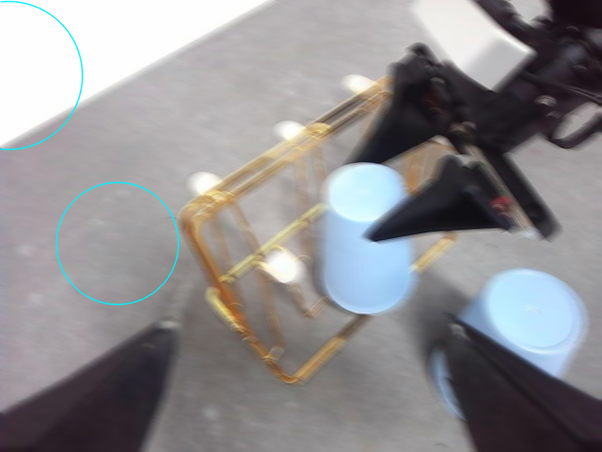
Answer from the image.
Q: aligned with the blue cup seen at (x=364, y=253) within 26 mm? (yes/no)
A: no
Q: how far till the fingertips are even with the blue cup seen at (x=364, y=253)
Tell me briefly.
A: The blue cup seen at (x=364, y=253): 168 mm.
